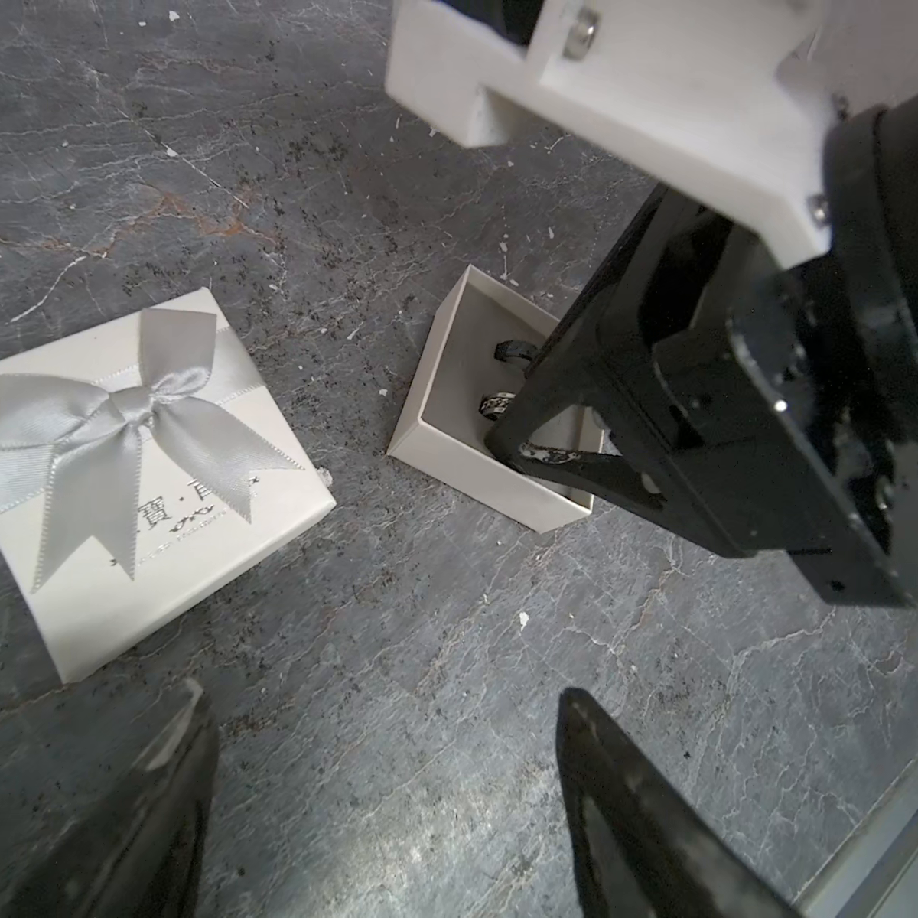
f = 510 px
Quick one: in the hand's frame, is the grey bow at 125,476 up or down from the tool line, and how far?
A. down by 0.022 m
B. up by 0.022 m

B. up by 0.022 m

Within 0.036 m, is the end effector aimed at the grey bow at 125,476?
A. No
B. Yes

A. No

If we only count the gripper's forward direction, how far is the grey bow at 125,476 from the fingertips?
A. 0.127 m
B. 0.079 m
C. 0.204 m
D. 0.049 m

D. 0.049 m

